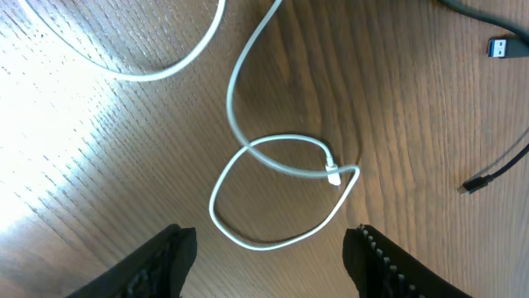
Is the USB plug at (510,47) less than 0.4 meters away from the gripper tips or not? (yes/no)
yes

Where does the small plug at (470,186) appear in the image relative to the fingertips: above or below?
above

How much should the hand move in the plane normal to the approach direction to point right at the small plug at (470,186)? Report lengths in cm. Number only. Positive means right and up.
(+19.7, -9.0)

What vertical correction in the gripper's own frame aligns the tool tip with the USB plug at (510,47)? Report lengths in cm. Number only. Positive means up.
+4.2

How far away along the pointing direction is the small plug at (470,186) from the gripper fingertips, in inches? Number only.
6.3

